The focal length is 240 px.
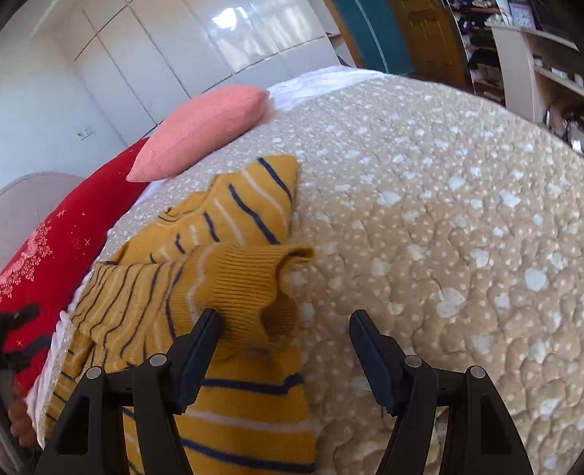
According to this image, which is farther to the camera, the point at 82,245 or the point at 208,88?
the point at 208,88

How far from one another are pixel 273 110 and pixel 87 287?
635 mm

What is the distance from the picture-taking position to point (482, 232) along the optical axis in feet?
0.374

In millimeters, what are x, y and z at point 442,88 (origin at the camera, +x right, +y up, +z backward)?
(256, 256, -285)

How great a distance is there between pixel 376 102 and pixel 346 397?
403mm

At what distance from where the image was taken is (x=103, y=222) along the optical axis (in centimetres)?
55.4

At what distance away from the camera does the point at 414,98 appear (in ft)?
0.952

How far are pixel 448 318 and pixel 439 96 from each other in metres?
0.345

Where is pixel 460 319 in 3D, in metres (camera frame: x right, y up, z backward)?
(0.084, -0.039, -0.091)

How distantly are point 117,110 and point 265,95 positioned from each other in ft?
7.324

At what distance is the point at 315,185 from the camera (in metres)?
0.233

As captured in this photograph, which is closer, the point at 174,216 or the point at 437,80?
the point at 174,216

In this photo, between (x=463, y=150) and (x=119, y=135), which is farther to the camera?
(x=119, y=135)

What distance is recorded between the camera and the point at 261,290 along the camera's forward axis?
0.379ft

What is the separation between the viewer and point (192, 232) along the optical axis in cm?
24.6

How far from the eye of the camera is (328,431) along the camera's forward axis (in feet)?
0.272

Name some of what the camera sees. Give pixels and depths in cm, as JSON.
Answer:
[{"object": "bed", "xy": [443, 215], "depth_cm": 13.8}, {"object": "cuff", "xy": [249, 289], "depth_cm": 11.7}]

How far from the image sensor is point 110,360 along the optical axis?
0.159 m
